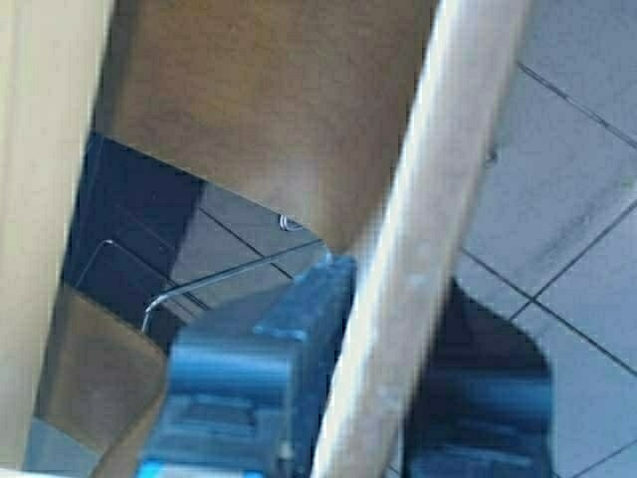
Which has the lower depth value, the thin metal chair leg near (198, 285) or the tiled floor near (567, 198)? tiled floor
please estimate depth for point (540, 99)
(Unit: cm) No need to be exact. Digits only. 75
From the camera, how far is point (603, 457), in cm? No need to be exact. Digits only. 104
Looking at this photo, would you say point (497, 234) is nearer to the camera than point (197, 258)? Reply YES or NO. YES
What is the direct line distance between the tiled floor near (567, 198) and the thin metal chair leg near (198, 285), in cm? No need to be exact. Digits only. 66
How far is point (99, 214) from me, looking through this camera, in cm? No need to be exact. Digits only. 117
